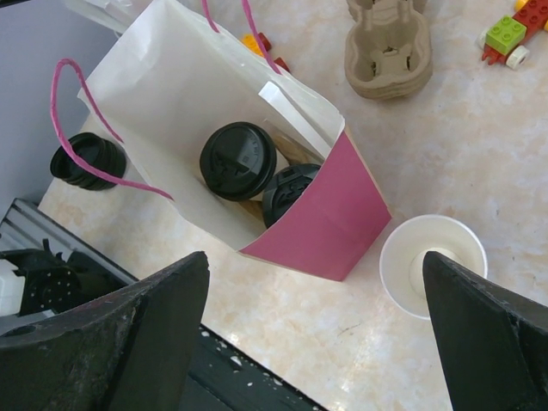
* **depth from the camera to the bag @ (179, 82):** 36.3 cm
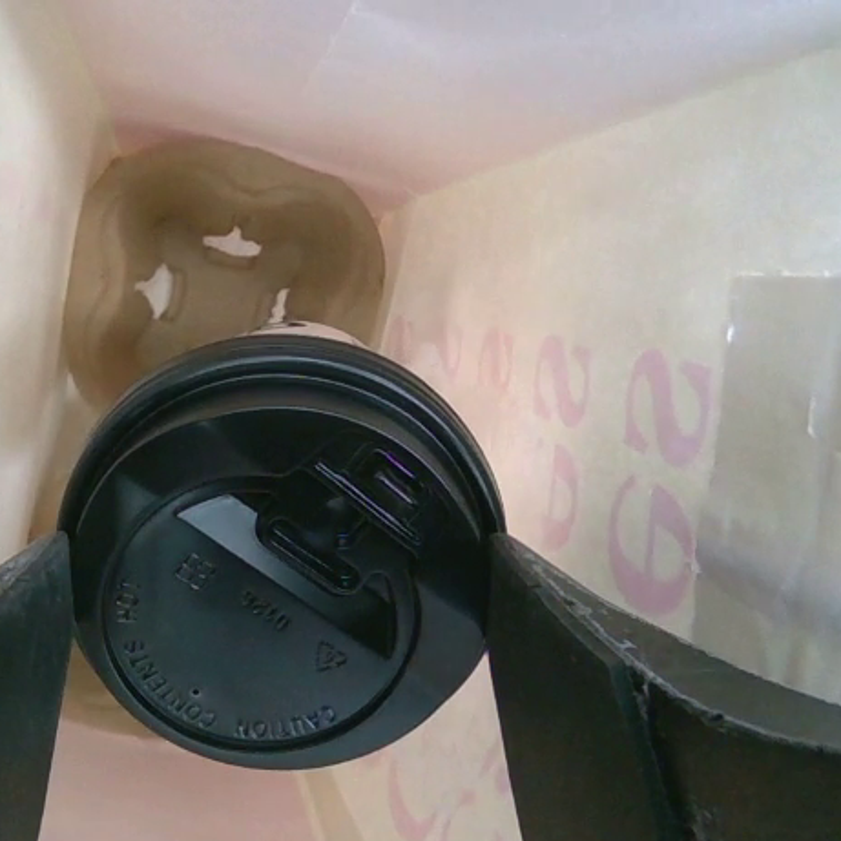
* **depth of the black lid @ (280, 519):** 13.3 cm
